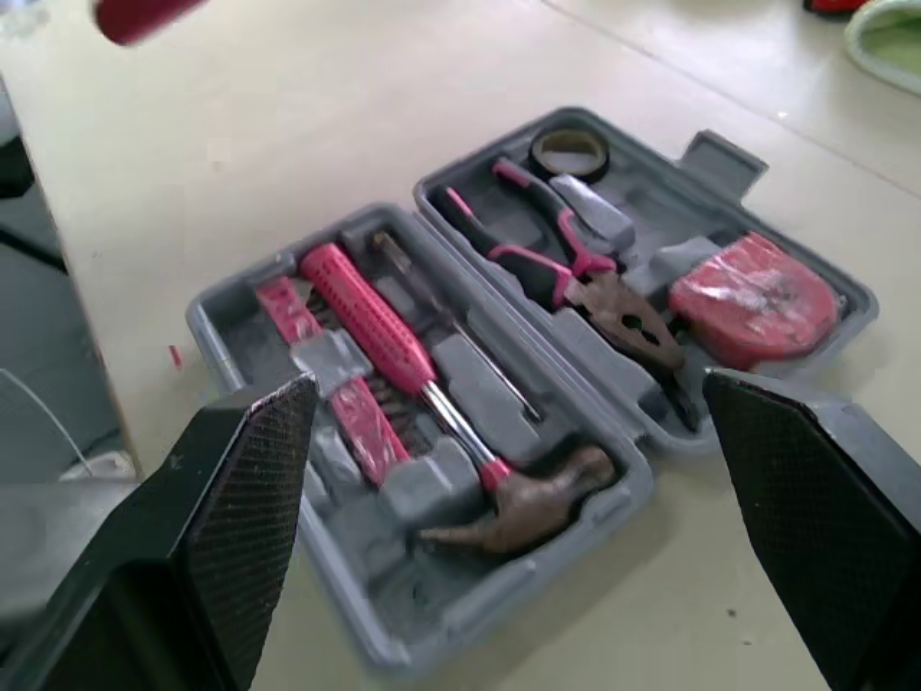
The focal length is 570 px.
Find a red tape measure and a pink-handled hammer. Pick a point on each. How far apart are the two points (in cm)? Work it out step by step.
Red tape measure: at (751, 300), depth ≈ 23.3 cm
Pink-handled hammer: at (418, 382), depth ≈ 23.8 cm
Offset across the image ≈ 14.2 cm
Depth offset = 23.8 − 23.3 = 0.5 cm
Distance = √(offset across the image² + depth offset²) = √(14.2² + 0.5²) = 14.2 cm
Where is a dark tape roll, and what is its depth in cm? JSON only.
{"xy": [574, 151], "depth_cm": 32.0}
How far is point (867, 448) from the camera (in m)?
0.066
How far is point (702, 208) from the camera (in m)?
0.277
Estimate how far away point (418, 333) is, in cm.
26.0
